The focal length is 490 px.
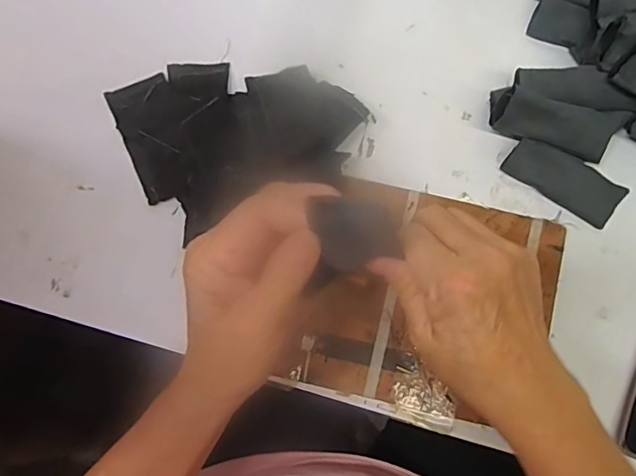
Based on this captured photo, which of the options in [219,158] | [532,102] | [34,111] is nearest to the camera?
[532,102]

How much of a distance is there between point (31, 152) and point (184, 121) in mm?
141

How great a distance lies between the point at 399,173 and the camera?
0.438 metres

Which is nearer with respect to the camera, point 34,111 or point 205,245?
point 205,245

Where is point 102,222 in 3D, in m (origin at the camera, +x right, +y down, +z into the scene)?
(-0.185, -0.014, 0.455)

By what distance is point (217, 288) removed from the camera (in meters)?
0.232

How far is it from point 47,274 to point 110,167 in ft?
0.346

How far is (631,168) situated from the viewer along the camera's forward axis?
40.9 cm

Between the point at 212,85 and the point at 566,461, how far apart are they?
1.317ft

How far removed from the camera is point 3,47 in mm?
499

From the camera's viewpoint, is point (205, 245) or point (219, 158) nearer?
point (205, 245)

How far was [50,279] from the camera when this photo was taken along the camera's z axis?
448 millimetres

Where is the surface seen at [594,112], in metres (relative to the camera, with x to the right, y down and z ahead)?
(0.231, -0.105, 0.388)

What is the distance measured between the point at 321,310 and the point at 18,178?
0.970 feet

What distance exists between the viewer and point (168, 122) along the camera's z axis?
0.459 m

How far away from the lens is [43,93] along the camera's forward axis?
485mm

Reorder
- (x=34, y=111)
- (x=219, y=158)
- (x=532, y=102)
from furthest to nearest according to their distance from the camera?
(x=34, y=111), (x=219, y=158), (x=532, y=102)

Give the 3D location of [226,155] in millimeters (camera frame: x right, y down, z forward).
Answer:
(-74, -69, 428)

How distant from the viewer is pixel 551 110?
0.384 meters

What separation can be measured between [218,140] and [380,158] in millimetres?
142

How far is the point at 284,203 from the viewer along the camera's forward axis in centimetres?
23.0

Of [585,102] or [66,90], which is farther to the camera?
[66,90]

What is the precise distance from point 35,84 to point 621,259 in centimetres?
55.4
